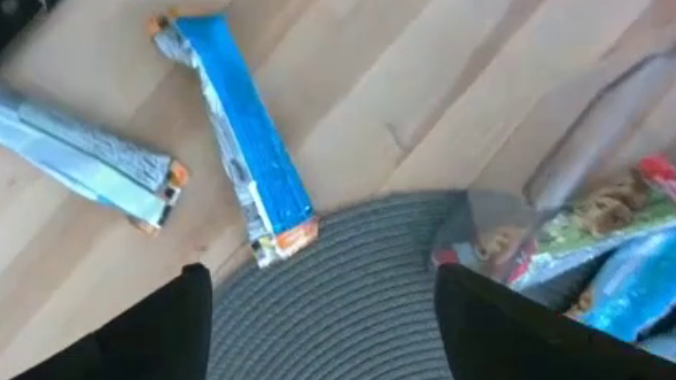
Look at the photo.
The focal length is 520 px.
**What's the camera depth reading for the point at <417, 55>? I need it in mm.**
~289 mm

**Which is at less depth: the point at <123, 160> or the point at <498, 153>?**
The point at <123, 160>

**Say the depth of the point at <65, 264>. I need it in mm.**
~255 mm

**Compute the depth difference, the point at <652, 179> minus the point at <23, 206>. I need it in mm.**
~40 mm

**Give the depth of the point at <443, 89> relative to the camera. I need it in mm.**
~291 mm

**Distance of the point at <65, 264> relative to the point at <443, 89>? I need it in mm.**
~220 mm

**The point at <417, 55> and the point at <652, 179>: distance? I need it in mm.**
~140 mm

